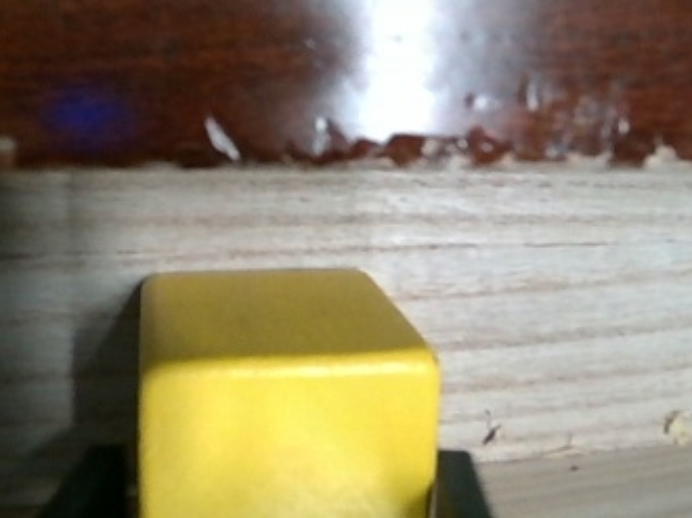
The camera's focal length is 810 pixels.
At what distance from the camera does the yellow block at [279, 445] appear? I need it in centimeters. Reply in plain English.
13.5 centimetres or so.
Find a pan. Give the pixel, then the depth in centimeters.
I'd need a view that shows the pan, and this one doesn't.
